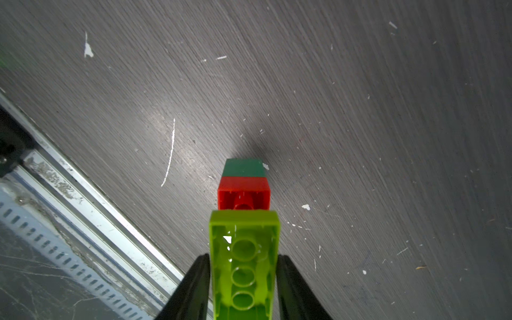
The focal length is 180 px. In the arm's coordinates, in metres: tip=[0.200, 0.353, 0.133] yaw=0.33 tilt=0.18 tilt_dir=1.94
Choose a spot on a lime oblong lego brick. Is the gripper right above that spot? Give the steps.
Lime oblong lego brick: pixel (243, 248)
Where the gripper would land: (247, 263)
Offset right in the picture ~ -0.002 m
Offset up in the picture ~ 0.020 m
Picture right, in the arm's axes = (cos(yaw), sin(yaw)) = (cos(0.33), sin(0.33)) = (0.946, 0.324)
Picture up, in the arm's axes = (-sin(yaw), cos(yaw)) = (-0.324, 0.946)
Move = offset right * picture right + offset up * picture up = -0.002 * (0.946, 0.324) + 0.020 * (-0.324, 0.946) = (-0.008, 0.018) m
New position = tip + move = (0.200, 0.353) + (-0.008, 0.018) = (0.192, 0.371) m
Distance to move = sqrt((-0.008)**2 + 0.018**2) = 0.01970 m
Lined up (within 0.02 m)? 0.01970 < 0.02, so yes
